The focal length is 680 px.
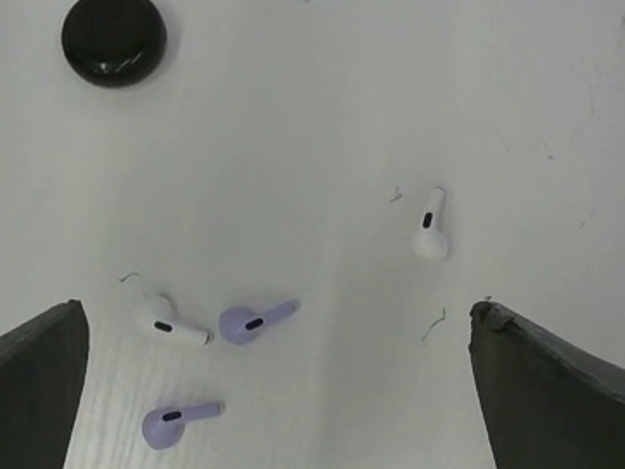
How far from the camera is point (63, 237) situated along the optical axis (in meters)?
0.306

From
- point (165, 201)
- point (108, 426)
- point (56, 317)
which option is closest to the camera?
point (56, 317)

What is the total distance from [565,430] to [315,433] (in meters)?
0.192

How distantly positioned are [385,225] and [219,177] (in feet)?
0.259

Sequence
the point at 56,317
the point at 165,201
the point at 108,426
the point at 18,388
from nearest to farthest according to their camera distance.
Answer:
1. the point at 18,388
2. the point at 56,317
3. the point at 108,426
4. the point at 165,201

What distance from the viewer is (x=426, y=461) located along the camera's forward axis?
0.913ft

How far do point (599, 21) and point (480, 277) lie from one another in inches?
5.38

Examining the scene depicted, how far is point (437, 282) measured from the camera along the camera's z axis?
0.295 meters

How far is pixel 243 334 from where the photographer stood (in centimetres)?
28.4

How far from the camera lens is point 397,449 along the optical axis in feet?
0.918

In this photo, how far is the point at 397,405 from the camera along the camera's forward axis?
284mm

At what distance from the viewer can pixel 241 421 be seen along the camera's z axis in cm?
28.4

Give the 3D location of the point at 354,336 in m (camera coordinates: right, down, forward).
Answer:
(0.018, 0.044, 0.291)

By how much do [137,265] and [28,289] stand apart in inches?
2.02

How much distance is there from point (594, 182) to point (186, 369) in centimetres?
19.7

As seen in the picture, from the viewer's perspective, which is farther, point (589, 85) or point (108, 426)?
point (589, 85)

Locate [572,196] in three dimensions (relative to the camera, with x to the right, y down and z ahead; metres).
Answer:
(0.114, -0.017, 0.302)

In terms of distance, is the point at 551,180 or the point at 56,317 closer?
the point at 56,317

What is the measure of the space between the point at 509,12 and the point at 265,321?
7.30 inches

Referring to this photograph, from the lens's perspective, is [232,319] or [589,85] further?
[589,85]

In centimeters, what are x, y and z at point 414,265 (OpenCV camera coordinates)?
(4.4, 1.4, 29.7)

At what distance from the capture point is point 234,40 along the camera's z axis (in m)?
0.326

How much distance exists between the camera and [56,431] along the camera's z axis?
126 mm
